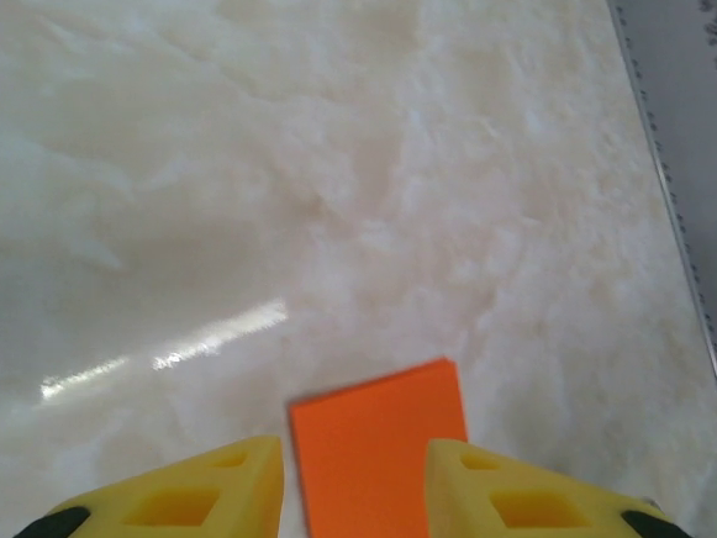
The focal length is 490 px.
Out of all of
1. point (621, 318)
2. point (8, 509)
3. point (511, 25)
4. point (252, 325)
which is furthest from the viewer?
point (621, 318)

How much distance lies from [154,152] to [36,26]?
5.0 cm

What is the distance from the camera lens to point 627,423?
34.1 centimetres

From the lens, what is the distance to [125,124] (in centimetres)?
16.3

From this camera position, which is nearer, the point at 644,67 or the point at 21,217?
the point at 21,217

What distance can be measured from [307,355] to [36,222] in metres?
0.103

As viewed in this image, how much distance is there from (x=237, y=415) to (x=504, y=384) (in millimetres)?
154

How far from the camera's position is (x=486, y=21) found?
0.311 meters

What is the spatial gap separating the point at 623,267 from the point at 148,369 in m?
0.352

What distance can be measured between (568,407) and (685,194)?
373 mm

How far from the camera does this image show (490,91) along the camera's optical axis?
30.1 centimetres

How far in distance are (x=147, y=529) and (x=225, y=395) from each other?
0.377 feet

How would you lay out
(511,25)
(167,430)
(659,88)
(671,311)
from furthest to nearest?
(659,88)
(671,311)
(511,25)
(167,430)

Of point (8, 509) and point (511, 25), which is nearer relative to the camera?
point (8, 509)

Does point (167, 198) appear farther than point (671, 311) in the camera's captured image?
No

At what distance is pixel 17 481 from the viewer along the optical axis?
130 mm

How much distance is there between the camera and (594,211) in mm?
360

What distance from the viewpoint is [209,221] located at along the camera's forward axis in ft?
0.579

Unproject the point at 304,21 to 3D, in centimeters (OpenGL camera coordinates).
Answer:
(-2.4, 11.0, -21.8)

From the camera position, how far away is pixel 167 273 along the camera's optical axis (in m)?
0.164

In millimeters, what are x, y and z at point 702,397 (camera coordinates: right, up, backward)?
(309, -116, -433)

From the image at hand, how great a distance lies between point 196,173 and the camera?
6.94 inches

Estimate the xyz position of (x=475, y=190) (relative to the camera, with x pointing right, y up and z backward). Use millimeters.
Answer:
(66, 44, -275)
